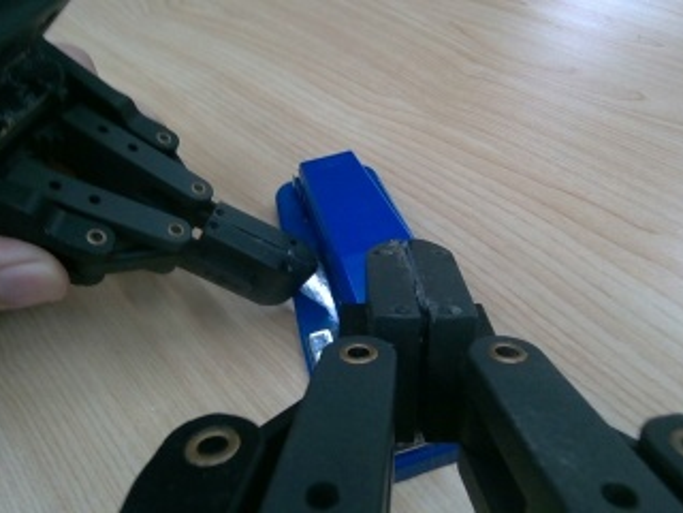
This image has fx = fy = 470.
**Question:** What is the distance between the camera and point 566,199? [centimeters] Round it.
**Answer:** 21 cm

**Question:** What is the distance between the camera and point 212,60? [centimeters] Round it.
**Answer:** 32 cm

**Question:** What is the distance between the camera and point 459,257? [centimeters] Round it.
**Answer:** 19 cm

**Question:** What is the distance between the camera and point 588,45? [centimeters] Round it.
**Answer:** 29 cm

